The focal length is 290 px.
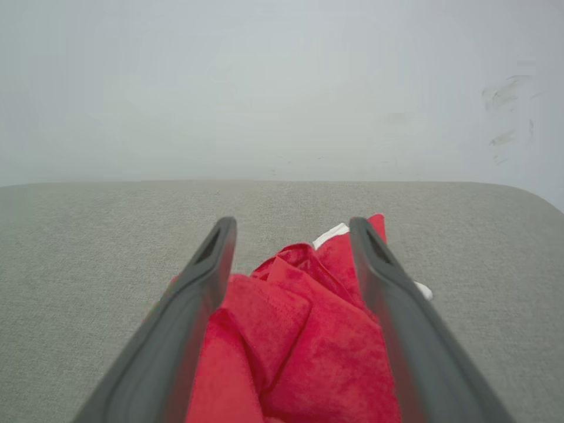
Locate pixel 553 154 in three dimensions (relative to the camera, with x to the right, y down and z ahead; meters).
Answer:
(0.565, -0.118, 0.562)

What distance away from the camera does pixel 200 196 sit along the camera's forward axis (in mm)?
458

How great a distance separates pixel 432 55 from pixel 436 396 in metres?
0.604

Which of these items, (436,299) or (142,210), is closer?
(436,299)

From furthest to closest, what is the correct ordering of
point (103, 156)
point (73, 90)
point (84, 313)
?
point (103, 156), point (73, 90), point (84, 313)

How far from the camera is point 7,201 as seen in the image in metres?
0.507

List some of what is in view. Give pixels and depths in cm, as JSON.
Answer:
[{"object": "red cloth", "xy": [296, 334], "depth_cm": 19.2}]

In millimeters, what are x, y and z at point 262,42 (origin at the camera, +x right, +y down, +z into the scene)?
(-37, -318, 531)

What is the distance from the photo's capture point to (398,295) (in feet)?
0.244

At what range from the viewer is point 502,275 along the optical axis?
283 mm

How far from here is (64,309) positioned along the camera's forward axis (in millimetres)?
280

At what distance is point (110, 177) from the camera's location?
0.732m

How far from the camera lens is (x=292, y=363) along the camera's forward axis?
0.184 metres

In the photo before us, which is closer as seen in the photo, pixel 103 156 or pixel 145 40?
pixel 145 40

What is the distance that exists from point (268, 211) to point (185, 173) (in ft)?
1.238

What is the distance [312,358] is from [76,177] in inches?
32.04

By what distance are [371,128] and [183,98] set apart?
1.311 feet

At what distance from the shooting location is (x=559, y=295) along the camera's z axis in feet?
0.850
